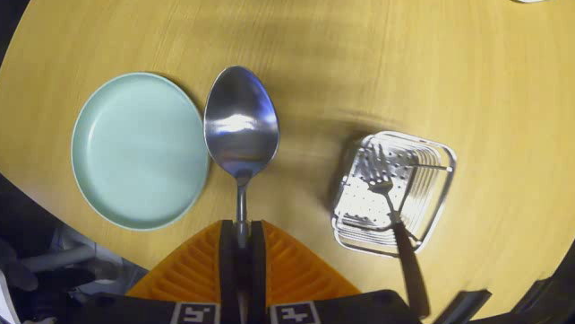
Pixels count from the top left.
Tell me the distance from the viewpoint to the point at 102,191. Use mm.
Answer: The point at 102,191 sits about 328 millimeters away.
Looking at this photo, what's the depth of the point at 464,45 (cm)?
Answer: 27.3 centimeters from the camera.
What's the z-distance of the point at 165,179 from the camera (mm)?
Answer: Around 317 millimeters.
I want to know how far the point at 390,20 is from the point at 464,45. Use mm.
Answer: It's about 98 millimeters.
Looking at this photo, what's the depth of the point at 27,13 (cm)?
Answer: Roughly 35.5 centimeters.
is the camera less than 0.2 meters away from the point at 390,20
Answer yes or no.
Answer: No.
